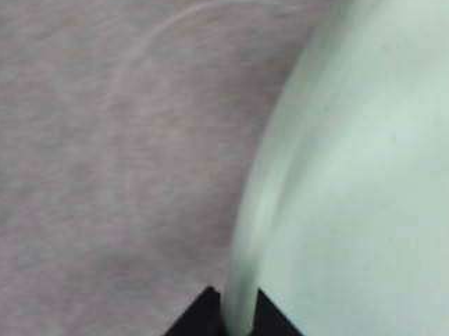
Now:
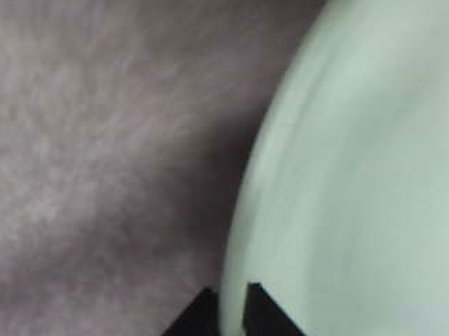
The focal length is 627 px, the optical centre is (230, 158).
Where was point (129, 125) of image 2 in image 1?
out of view
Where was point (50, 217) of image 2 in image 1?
out of view
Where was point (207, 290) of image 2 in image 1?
on the gripper
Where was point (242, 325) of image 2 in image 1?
on the gripper
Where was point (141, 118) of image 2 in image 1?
out of view
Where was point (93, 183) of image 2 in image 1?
out of view
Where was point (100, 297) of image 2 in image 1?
out of view
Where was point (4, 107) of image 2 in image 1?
out of view
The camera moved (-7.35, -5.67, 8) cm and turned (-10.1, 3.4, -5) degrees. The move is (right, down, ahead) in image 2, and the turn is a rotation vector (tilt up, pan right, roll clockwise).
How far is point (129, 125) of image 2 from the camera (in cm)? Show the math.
In image 1: out of view, so can't triangulate
Depth by eye ≈ 13.1 cm
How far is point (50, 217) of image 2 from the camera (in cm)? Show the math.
In image 1: out of view, so can't triangulate
Depth by eye ≈ 13.3 cm
